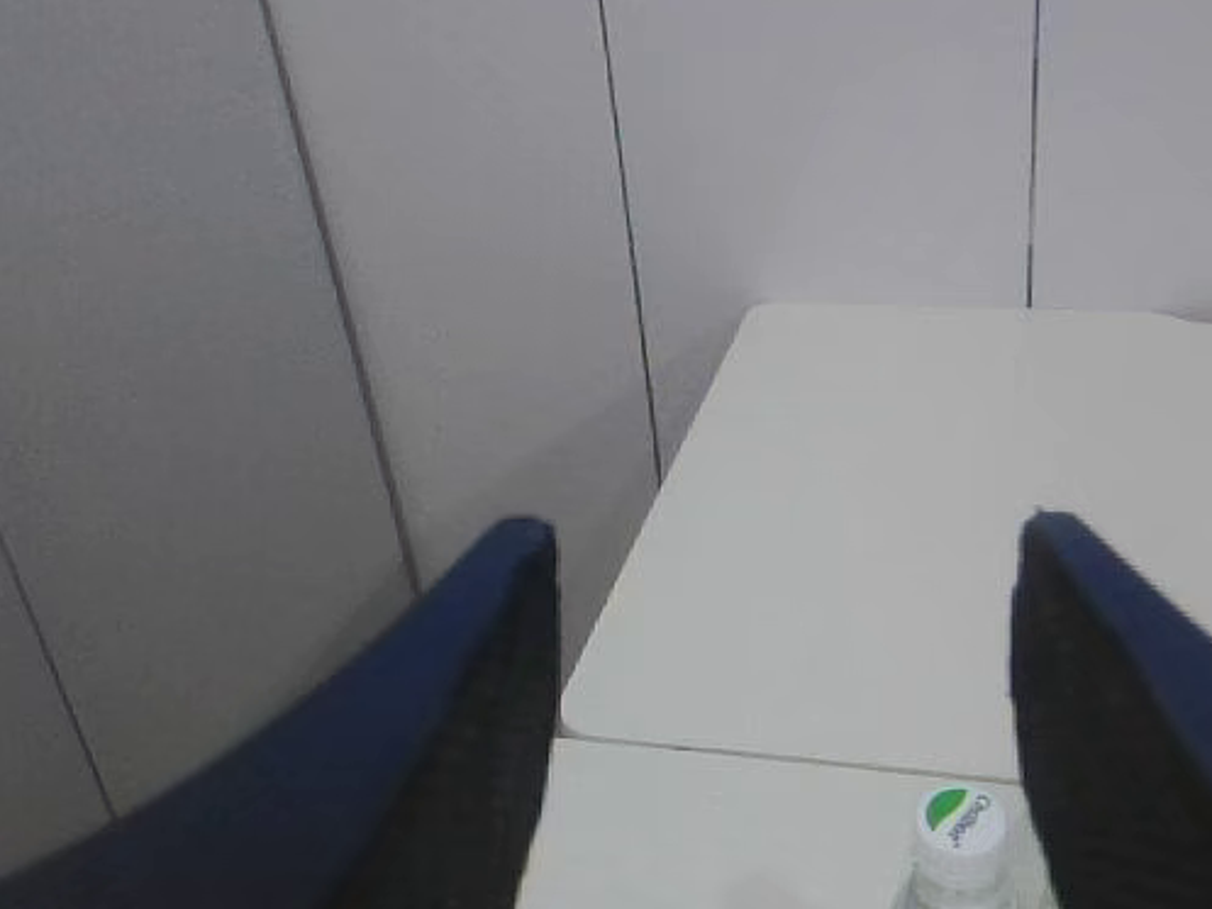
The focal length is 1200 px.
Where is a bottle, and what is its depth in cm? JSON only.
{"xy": [964, 824], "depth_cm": 41.3}
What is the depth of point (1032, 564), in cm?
10.9
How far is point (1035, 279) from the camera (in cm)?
115.7
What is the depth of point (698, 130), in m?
1.147
